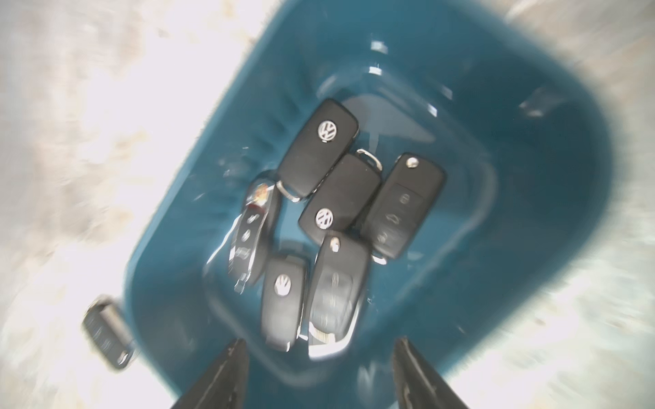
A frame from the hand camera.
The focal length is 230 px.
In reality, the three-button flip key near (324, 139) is 0.033m wide.
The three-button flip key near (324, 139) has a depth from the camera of 0.160m.
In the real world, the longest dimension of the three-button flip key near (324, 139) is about 0.072m.
